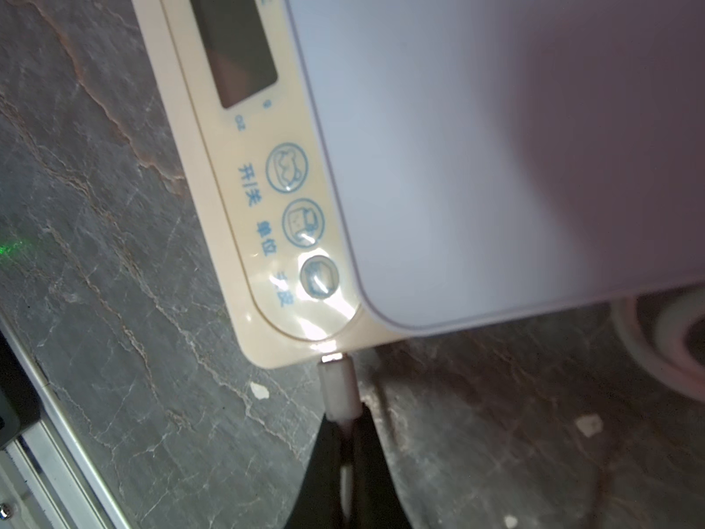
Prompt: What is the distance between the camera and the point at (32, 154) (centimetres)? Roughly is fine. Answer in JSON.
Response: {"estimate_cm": 13}

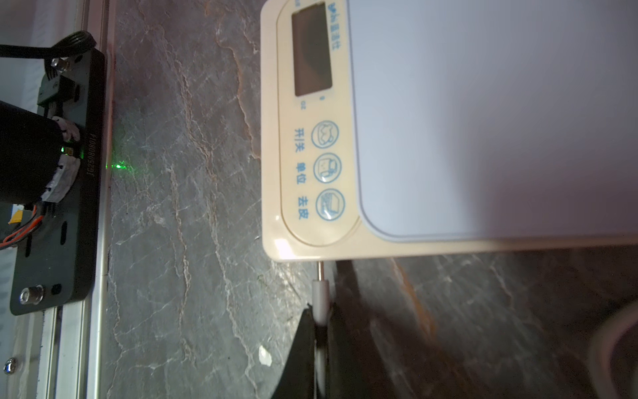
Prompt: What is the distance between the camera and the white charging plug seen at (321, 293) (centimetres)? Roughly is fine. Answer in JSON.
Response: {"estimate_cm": 9}

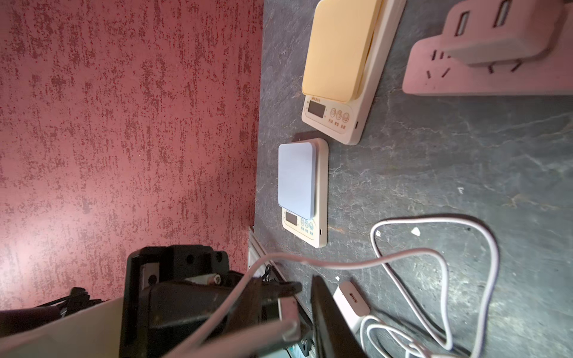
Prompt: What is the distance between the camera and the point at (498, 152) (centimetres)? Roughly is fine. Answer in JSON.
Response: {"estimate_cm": 16}

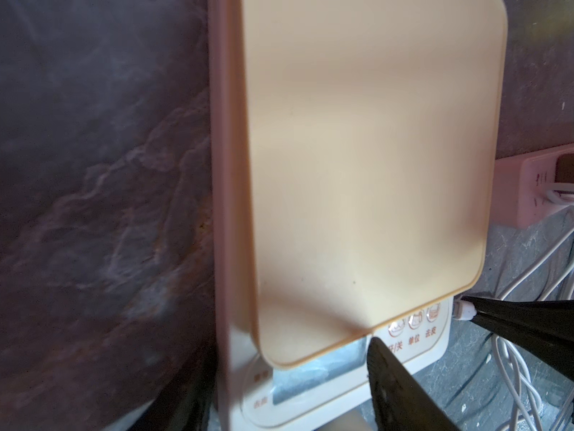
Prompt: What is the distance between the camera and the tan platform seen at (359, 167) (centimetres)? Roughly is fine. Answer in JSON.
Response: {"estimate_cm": 8}

